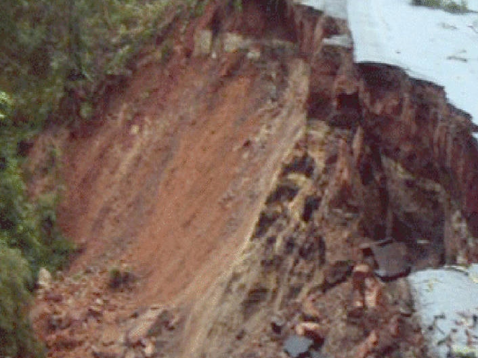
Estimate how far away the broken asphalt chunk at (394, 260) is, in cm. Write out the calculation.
Opposite edges: (389, 242), (395, 278)
Actual span ≈ 26.8 cm
Span in the image = √((395 - 389)² + (278 - 242)²) = 36 px
Focal length ≈ 990 px
Distance = focal length × actual span / span in the image = 990 × 26.8 / 36 = 737.0 cm
